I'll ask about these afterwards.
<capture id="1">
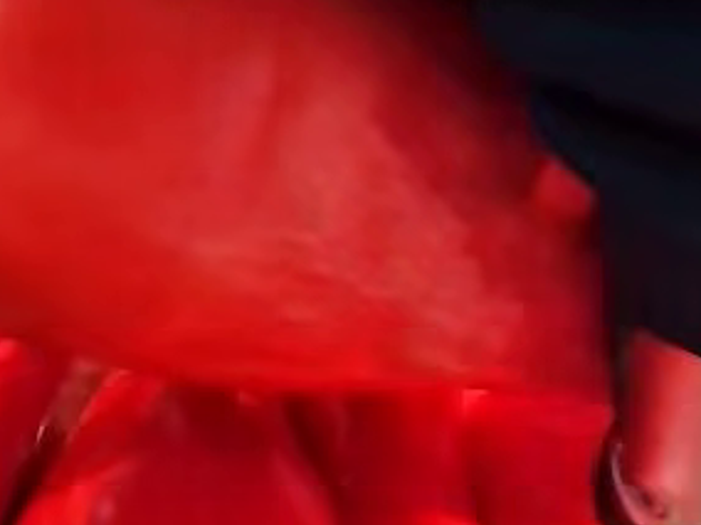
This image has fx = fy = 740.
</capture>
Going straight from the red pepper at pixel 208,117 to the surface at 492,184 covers 0.8 inches.
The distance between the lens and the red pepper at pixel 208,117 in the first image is 2.1 inches.
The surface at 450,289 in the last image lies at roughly 2.3 inches from the camera.
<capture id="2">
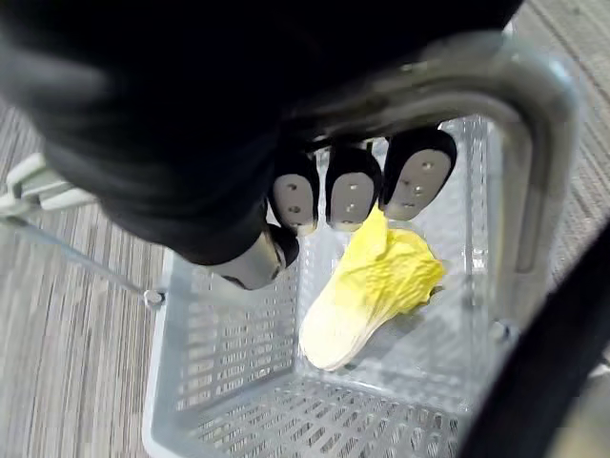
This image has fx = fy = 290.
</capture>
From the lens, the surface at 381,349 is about 12.8 inches away.
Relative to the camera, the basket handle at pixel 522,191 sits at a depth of 2.8 inches.
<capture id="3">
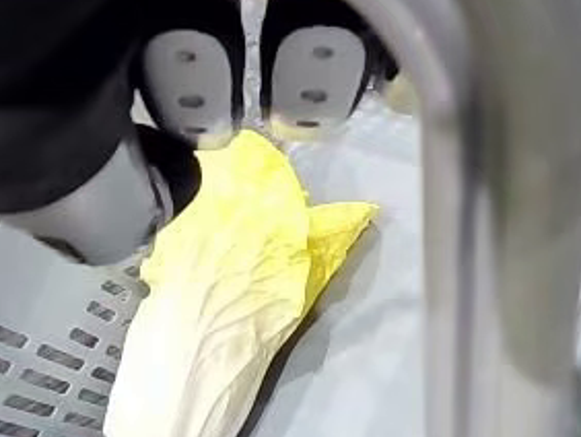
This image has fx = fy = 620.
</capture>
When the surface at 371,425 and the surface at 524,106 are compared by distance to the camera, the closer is the surface at 524,106.
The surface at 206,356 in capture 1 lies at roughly 2.4 inches from the camera.
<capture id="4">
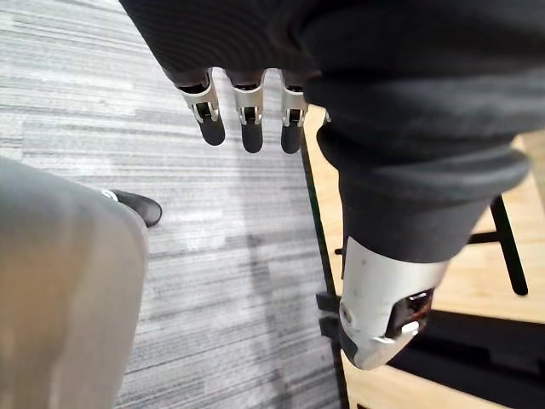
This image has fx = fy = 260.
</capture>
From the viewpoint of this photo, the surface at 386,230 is 2.8 inches away.
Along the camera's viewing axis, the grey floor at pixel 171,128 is 24.8 inches out.
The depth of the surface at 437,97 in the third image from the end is 2.5 inches.
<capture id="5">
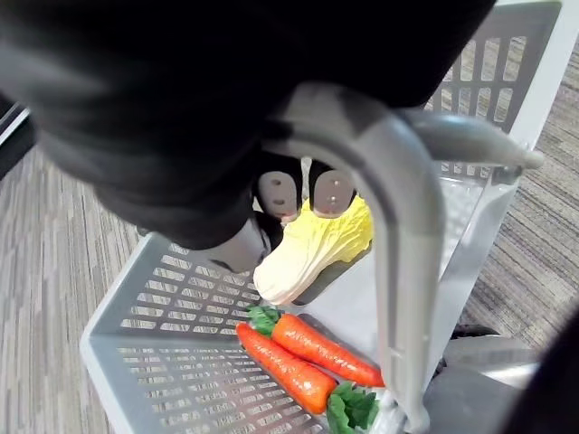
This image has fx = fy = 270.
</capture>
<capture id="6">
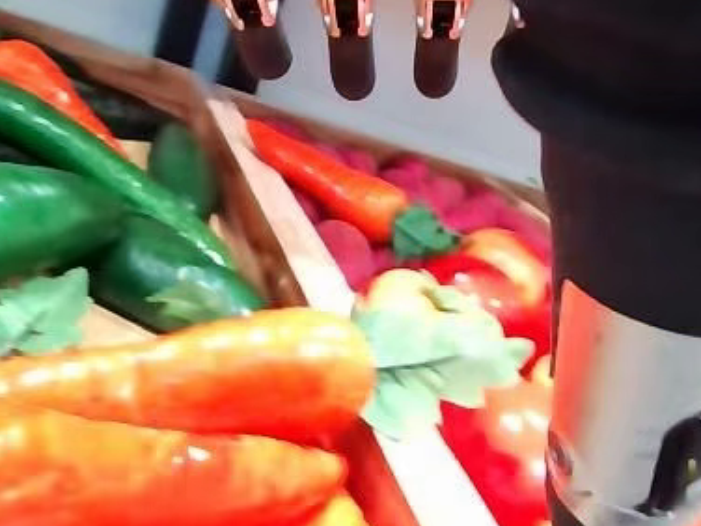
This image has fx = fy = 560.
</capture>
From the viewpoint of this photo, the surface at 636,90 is 2.2 inches away.
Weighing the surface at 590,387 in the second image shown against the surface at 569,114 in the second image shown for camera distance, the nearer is the surface at 569,114 in the second image shown.
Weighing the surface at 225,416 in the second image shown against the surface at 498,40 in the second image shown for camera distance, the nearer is the surface at 498,40 in the second image shown.
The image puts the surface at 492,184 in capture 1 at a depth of 2.3 inches.
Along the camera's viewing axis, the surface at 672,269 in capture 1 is 2.1 inches out.
